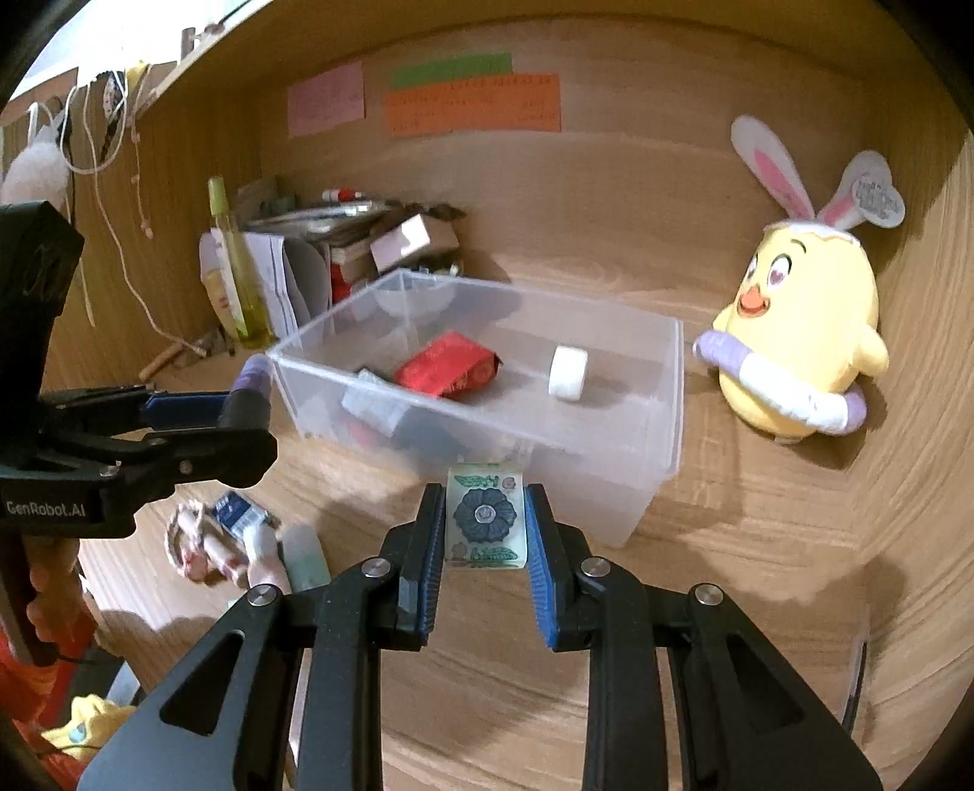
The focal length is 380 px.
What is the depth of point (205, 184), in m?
0.366
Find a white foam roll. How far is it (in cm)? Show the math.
Pixel: (566, 380)
Edge pixels: (562, 400), (572, 347)
Apparent size = √((572 − 562)² + (400 − 347)²) = 54 px
Actual size ≈ 4.1 cm
Distance = focal length × actual size / apparent size = 380 × 4.1 / 54 = 28.9 cm
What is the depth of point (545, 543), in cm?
8.8
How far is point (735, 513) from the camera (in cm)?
20.2
